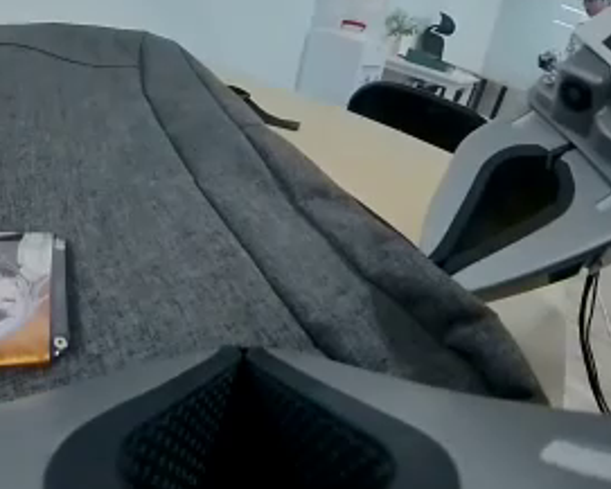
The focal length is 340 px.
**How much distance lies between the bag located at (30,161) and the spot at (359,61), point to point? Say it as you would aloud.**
One hundred thirty-three centimetres.

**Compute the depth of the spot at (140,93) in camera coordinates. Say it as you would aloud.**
Twenty-one centimetres.

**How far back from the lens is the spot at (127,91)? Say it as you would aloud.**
Twenty centimetres.

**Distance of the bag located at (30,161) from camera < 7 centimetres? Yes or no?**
No.

